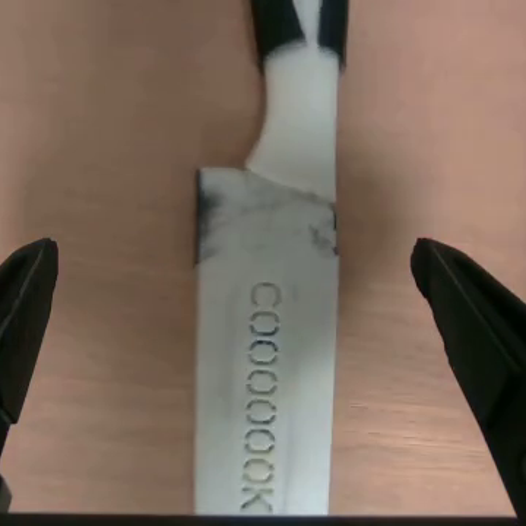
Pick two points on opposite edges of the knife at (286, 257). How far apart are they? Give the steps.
Real span ≈ 4.9 cm
Opposite edges: (198, 254), (338, 259)
Span in the image = √((338 − 198)² + (259 − 254)²) = 140 px
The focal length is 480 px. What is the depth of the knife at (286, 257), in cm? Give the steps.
Depth = focal length × real span ÷ span in the image = 480 × 4.9 ÷ 140 = 16.8 cm
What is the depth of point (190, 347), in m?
0.172
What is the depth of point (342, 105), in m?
0.182
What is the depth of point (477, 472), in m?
0.171
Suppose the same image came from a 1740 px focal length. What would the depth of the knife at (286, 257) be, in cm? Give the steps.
Depth = focal length × real span ÷ span in the image = 1740 × 4.9 ÷ 140 = 60.9 cm
